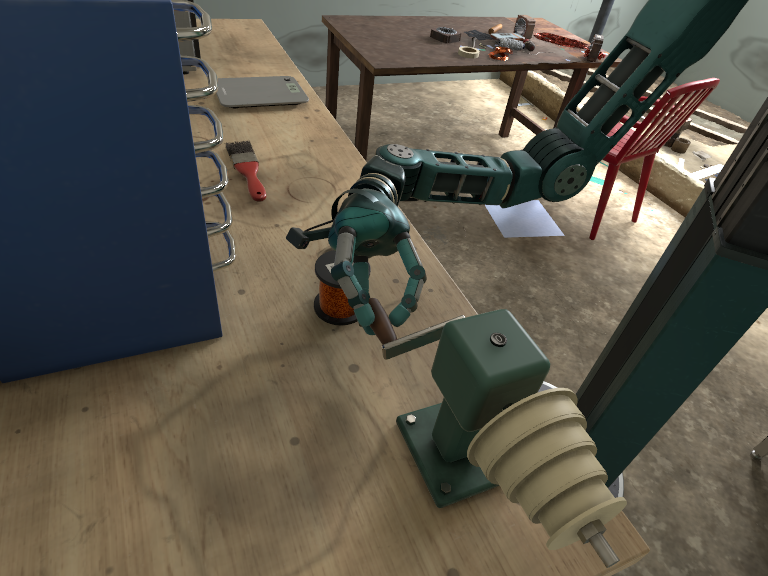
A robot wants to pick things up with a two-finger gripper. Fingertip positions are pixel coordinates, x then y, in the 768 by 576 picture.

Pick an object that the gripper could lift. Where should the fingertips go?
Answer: [[231, 173], [264, 170]]

